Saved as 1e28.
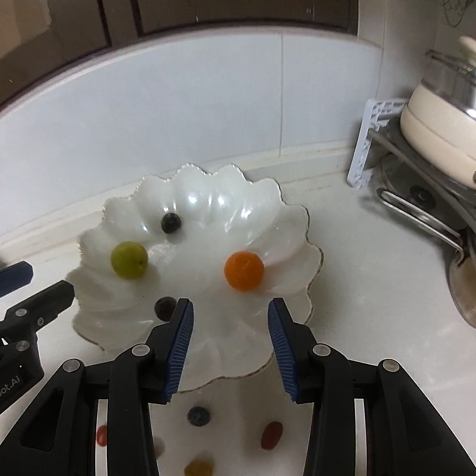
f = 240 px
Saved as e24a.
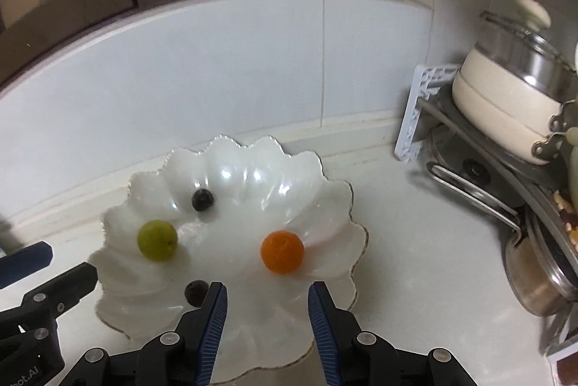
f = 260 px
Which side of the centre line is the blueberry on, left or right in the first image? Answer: Left
